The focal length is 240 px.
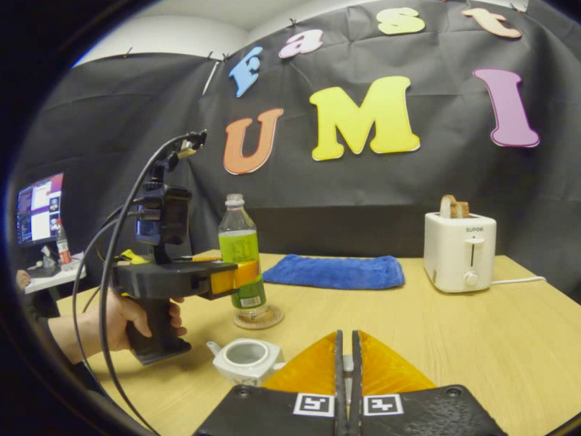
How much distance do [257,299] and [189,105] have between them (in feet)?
4.328

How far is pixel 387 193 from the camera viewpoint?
2.060 ft

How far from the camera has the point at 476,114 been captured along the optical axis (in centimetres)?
41.4

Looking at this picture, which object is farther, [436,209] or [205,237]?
[205,237]

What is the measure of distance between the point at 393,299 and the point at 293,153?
2.141 feet

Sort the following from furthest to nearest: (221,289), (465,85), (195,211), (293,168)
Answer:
(195,211)
(293,168)
(465,85)
(221,289)

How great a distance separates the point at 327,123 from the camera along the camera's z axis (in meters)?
0.736

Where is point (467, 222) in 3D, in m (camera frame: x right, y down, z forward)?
(0.314, 0.005, 0.323)

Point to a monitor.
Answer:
(38,209)

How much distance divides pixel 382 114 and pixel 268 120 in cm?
48.0

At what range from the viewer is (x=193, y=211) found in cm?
112.0

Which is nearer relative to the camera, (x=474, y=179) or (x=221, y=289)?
(x=221, y=289)

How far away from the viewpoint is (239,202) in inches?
12.87

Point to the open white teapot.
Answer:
[246, 358]

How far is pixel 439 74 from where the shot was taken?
47.0cm

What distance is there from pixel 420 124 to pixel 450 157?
0.478 ft

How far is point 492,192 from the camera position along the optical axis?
43.2cm

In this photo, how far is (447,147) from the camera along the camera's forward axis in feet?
1.623

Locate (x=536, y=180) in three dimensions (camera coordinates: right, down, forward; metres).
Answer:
(0.629, -0.138, 0.330)
